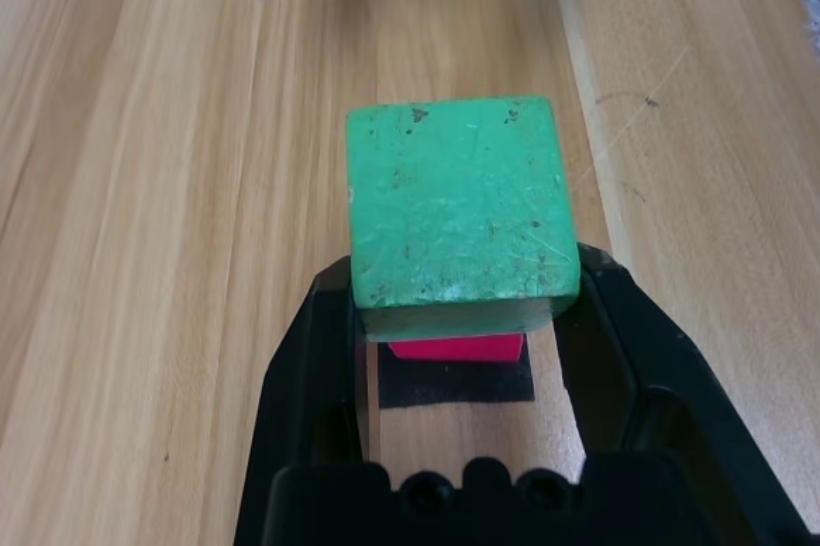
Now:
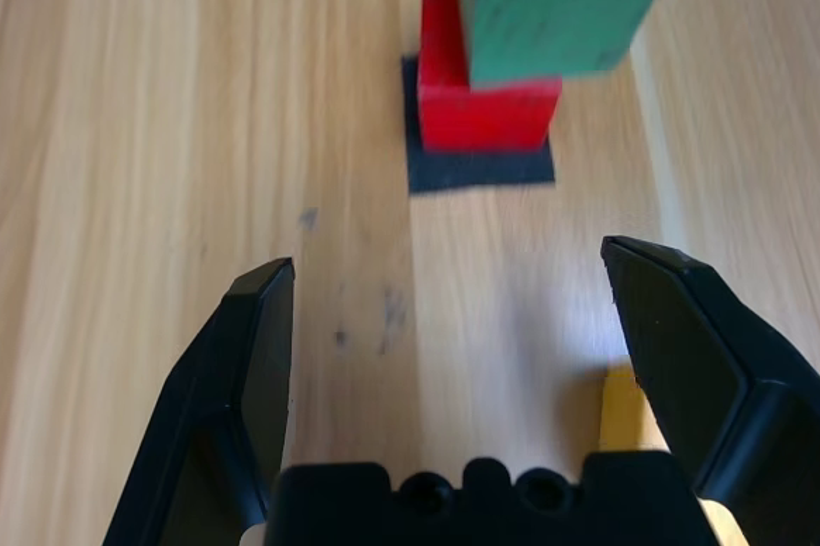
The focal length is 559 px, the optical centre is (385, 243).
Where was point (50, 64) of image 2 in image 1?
[45, 252]
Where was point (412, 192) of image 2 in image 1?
[382, 407]
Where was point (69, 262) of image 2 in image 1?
[33, 465]
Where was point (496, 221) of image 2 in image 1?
[470, 442]
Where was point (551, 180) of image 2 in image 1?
[529, 397]
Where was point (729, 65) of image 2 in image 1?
[718, 271]
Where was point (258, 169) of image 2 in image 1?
[228, 372]
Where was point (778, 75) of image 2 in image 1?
[773, 284]
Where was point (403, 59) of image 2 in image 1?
hidden
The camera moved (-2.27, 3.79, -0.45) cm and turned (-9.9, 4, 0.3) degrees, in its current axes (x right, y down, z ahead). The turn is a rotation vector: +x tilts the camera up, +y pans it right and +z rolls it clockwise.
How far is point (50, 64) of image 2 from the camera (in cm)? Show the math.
Same point in image 1: (45, 252)
Lens distortion: small
Without the rotation = (45, 252) rotated by (9.9, -4, -0.3) degrees = (-16, 155)
Shift in y = 155 − 64 = 91 px
Pixels from centre = 155 − 243 = -88 px
Depth = (focal length × move down − pixels from centre × move ahead) ÷ shift = (559 × 3.79 − (-88) × (-0.45)) ÷ 91 = (2118.61 − 39.6) ÷ 91 = 2079.01 ÷ 91 = 22.8 cm
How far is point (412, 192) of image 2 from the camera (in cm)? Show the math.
Same point in image 1: (382, 407)
Lens distortion: small
Without the rotation = (382, 407) rotated by (9.9, -4, -0.3) degrees = (344, 307)
Shift in y = 307 − 192 = 115 px
Pixels from centre = 307 − 243 = 64 px
Depth = (focal length × move down − pixels from centre × move ahead) ÷ shift = (559 × 3.79 − 64 × (-0.45)) ÷ 115 = (2118.61 − (-28.8)) ÷ 115 = 2147.41 ÷ 115 = 18.7 cm
